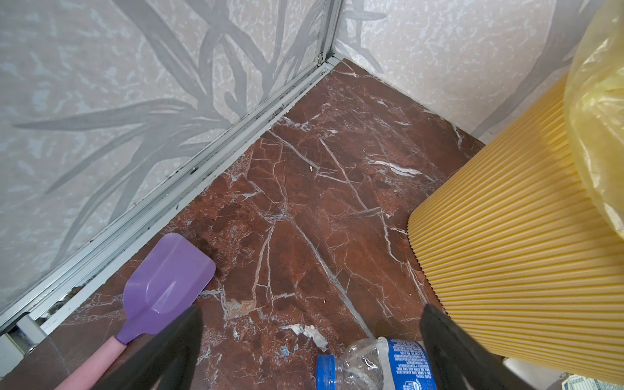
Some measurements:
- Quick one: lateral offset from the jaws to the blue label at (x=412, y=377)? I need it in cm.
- Right 10.0 cm.
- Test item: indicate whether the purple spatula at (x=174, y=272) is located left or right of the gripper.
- Left.
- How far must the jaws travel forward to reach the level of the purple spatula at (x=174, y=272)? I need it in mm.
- 117 mm.
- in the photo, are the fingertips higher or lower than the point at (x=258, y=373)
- Higher.
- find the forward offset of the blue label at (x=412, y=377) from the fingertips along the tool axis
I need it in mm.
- 51 mm.
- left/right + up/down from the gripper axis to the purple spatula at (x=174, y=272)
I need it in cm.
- Left 14.6 cm / down 9.0 cm.
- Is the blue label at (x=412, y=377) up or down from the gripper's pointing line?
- Down.
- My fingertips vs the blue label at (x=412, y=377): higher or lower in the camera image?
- Higher.
